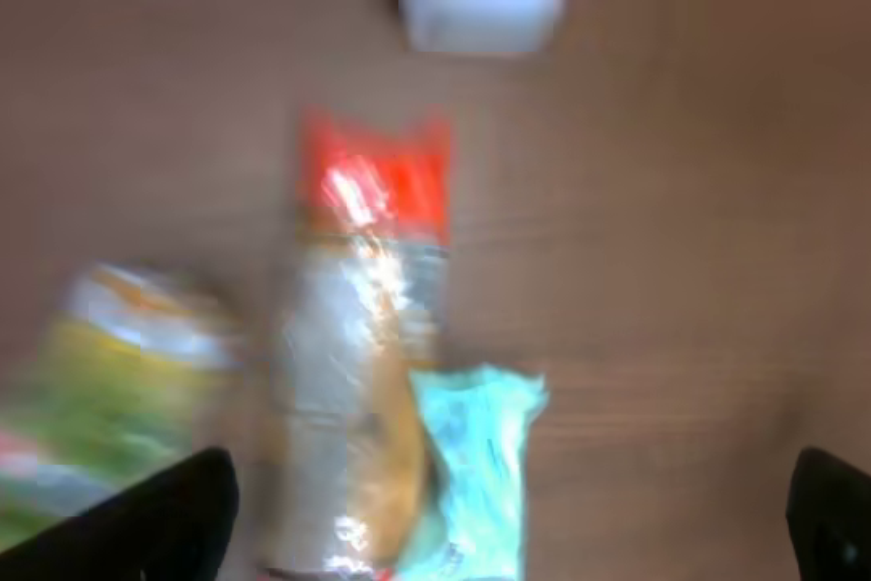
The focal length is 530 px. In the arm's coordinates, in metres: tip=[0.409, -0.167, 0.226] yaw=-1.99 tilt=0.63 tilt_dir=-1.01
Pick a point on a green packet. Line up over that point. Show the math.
Green packet: at (94, 426)
Spot straight below the gripper: (362, 374)
Gap right in the image ~ -0.115 m
Gap up in the image ~ -0.020 m
Image right, in the arm's axes = (cos(yaw), sin(yaw)) = (cos(-1.99), sin(-1.99)) = (-0.407, -0.913)
Image up, in the arm's axes = (-sin(yaw), cos(yaw)) = (0.913, -0.407)
Move = gap right * image right + gap up * image up = -0.115 * (-0.407, -0.913) + (-0.020) * (0.913, -0.407) = (0.029, 0.113) m
Target = tip + move = (0.409, -0.167) + (0.029, 0.113) = (0.438, -0.054) m
Distance to move = sqrt(0.029**2 + 0.113**2) = 0.117 m
Lined up before moving (within 0.02 m)? 0.117 >= 0.02, so no
